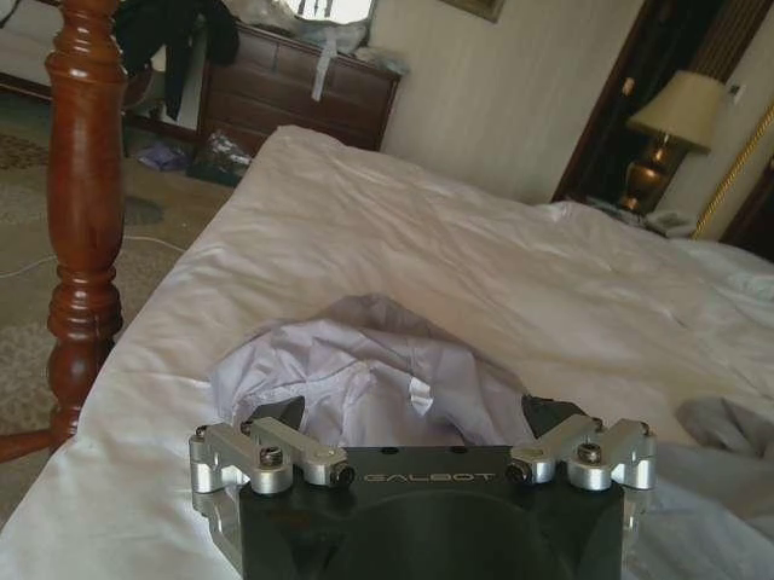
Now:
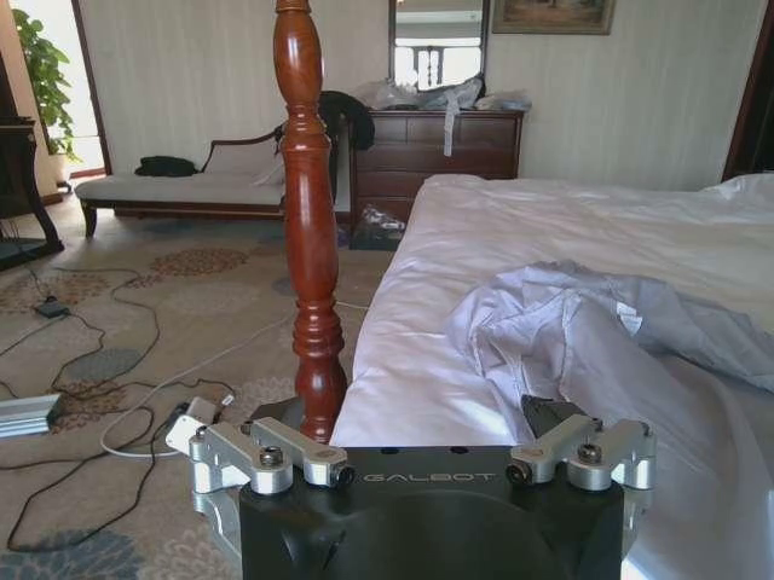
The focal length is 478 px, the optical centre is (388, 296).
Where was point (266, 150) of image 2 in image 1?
hidden
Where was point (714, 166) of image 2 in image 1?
[551, 179]
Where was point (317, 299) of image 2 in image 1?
[86, 270]
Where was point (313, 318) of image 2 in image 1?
[79, 294]
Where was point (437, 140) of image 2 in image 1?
[306, 79]
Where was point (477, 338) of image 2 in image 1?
[237, 413]
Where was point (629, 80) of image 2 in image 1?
[503, 74]
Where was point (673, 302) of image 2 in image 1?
[469, 376]
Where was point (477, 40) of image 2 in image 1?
out of view
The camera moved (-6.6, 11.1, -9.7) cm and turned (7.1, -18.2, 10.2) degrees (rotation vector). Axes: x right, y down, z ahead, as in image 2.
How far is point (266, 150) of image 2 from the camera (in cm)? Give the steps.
In image 1: hidden, so can't triangulate
Depth by eye ≈ 376.5 cm
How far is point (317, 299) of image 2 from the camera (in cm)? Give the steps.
In image 1: (86, 270)
Lens distortion: small
Without the rotation = (86, 270) rotated by (-7.1, 18.2, -10.2) degrees = (271, 364)
Shift in y = 364 - 299 = 65 px
Pixels from centre = 364 - 296 = 68 px
Depth = (focal length * move down - pixels from centre * move ahead) / shift = (478 * 11.1 - 68 * (-9.7)) / 65 = (5305.8 - (-659.6)) / 65 = 5965.4 / 65 = 91.8 cm
